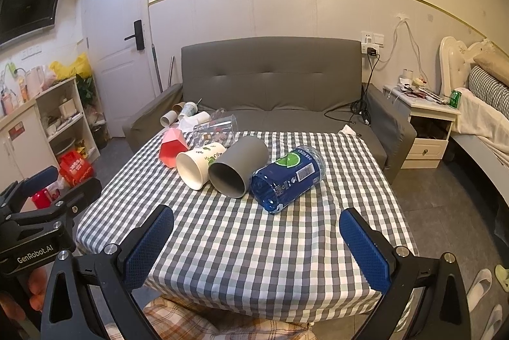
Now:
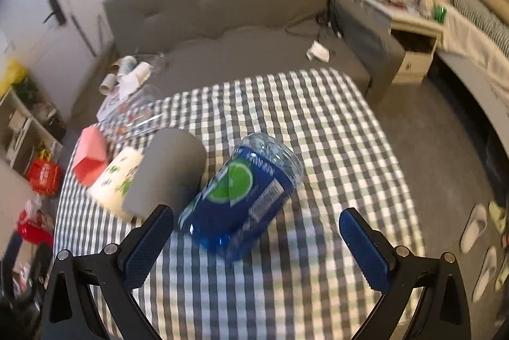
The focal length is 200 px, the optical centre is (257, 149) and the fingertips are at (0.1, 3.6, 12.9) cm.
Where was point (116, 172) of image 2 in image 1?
[207, 150]
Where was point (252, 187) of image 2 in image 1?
[299, 163]
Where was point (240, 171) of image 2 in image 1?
[293, 155]
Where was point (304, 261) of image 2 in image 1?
[321, 232]
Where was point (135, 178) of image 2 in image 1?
[218, 158]
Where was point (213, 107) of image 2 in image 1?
[272, 142]
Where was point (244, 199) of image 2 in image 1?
[294, 166]
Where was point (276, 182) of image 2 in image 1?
[311, 165]
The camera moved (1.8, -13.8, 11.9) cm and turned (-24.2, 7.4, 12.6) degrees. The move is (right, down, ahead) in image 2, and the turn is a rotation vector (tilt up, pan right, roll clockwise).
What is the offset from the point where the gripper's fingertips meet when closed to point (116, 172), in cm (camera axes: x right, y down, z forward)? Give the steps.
Match in image 1: (207, 150)
Lens distortion: large, but it mostly cancels out here
Without the rotation = (207, 150) rotated by (24.2, -7.4, -12.6) degrees = (164, 75)
Parallax in y = 75 − 172 = -97 px
Pixels from centre = 75 − 149 = -74 px
Depth = (focal length × move down − pixels from centre × move ahead) / parallax = (200 × (-13.8) − (-74) × 11.9) / (-97) = (-2760 − (-880.6)) / (-97) = -1879.4 / (-97) = 19.4 cm
Right of the camera ≈ -16.9 cm
Down from the camera ≈ 2.8 cm
Offset = (right, down, depth) − fingertips = (-16.9, 2.8, 19.4) − (0.1, 3.6, 12.9) = (-17.0, -0.8, 6.5) cm
Between the fingers? no
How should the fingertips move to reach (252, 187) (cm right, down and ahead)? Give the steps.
Match in image 1: (299, 163)
Lens distortion: small
Without the rotation = (299, 163) rotated by (24.2, -7.4, -12.6) degrees = (267, 69)
Parallax in y = 69 − 187 = -118 px
Pixels from centre = 69 − 149 = -80 px
Depth = (focal length × move down − pixels from centre × move ahead) / parallax = (200 × (-13.8) − (-80) × 11.9) / (-118) = (-2760 − (-952)) / (-118) = -1808 / (-118) = 15.3 cm
Right of the camera = (x − centre x) × depth / focal length = (252 − 257) × 15.3 / 200 = -0.4 cm
Down from the camera = (y − centre y) × depth / focal length = (187 − 149) × 15.3 / 200 = 2.9 cm
Offset = (right, down, depth) − fingertips = (-0.4, 2.9, 15.3) − (0.1, 3.6, 12.9) = (-0.5, -0.7, 2.4) cm
Between the fingers? no
